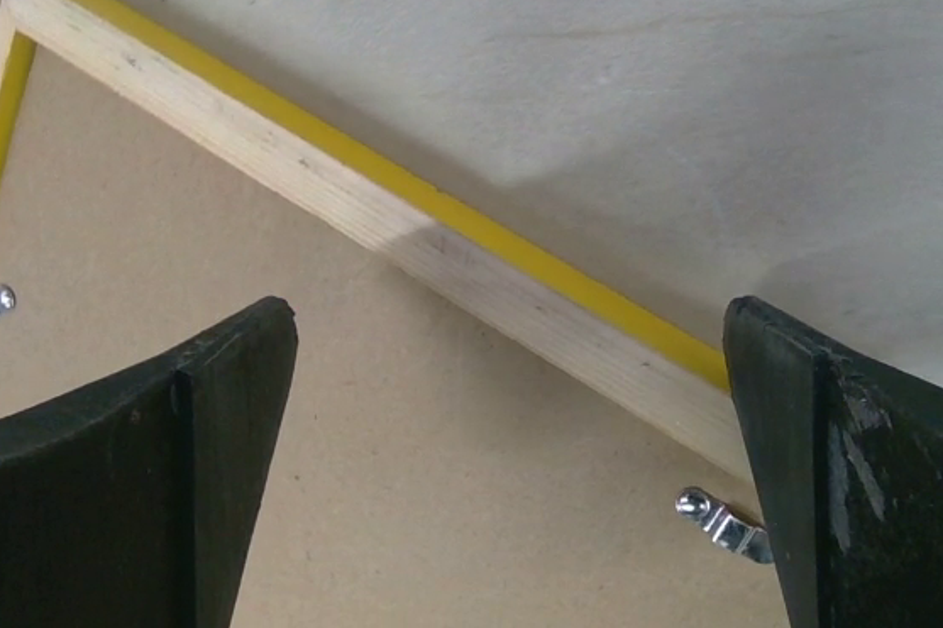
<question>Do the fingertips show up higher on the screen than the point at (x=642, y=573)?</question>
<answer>yes</answer>
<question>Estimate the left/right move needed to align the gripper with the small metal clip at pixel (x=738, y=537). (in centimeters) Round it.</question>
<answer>right: 5</answer>
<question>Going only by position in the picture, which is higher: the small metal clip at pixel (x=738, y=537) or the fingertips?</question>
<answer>the fingertips</answer>
